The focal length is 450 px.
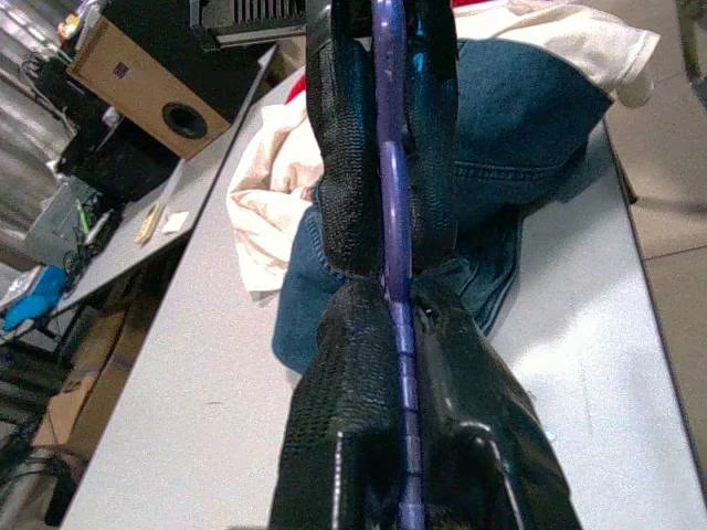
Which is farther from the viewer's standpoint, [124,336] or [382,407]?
[124,336]

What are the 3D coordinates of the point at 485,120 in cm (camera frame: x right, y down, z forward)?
(8.3, -9.4, 28.2)

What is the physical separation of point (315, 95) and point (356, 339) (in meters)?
0.06

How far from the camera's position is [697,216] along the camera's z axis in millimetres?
881

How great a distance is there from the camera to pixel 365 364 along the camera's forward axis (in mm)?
66

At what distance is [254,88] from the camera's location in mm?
1055

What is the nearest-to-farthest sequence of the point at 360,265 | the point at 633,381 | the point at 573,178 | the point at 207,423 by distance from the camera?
the point at 360,265
the point at 633,381
the point at 573,178
the point at 207,423

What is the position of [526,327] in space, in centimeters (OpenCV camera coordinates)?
(11.1, 3.8, 28.9)

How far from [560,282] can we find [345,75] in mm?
240

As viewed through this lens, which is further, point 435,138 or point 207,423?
point 207,423

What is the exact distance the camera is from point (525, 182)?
295 mm

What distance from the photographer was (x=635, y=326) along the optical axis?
24.7cm

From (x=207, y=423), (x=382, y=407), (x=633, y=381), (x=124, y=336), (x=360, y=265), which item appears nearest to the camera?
(x=382, y=407)

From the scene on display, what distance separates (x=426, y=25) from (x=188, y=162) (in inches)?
43.32

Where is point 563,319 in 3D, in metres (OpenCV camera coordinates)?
(0.130, 0.032, 0.275)

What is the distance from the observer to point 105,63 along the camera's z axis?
0.92m

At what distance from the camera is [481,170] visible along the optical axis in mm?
287

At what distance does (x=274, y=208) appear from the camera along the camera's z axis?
20.24 inches

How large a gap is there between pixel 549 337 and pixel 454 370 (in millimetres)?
239

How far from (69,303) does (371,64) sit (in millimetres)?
1292

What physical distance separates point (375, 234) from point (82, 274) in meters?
1.35

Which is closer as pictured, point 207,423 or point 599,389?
point 599,389

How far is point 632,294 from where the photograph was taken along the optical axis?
0.26 m
